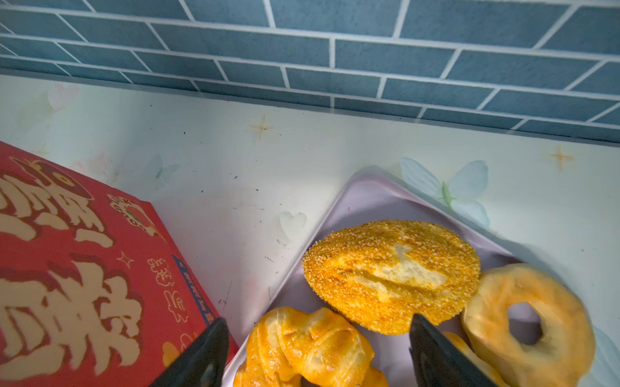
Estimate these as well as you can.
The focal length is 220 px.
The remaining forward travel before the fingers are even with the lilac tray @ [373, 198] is 6.9 inches.
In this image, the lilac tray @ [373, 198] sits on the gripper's right.
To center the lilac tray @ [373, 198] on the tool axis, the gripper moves 2.9 inches right and 1.0 inches down.
